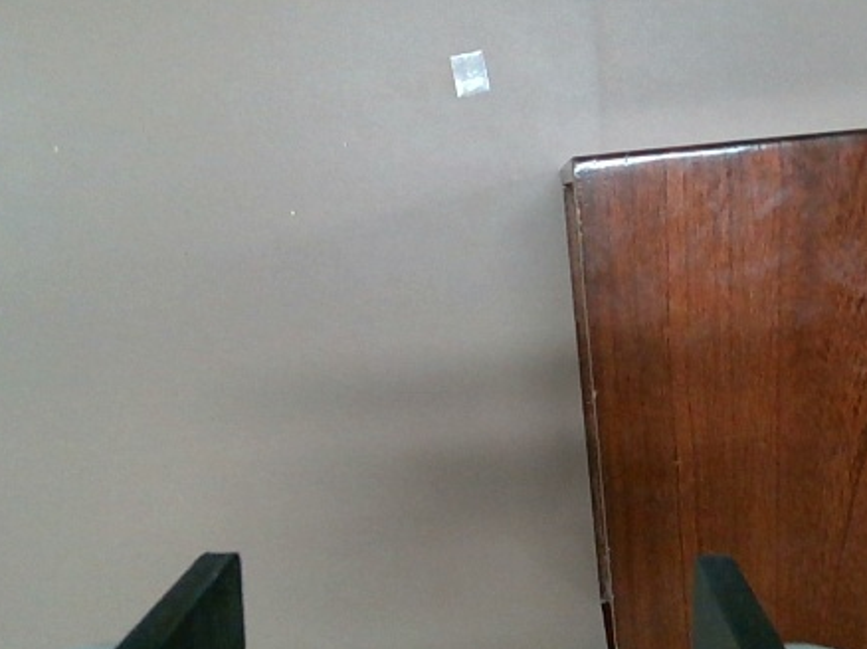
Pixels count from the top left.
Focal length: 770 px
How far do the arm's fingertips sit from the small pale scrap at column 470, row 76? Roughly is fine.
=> 45 centimeters in a straight line.
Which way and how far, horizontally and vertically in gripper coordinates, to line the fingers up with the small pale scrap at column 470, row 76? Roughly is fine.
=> It's 2 centimeters left and 18 centimeters up in the gripper's frame.
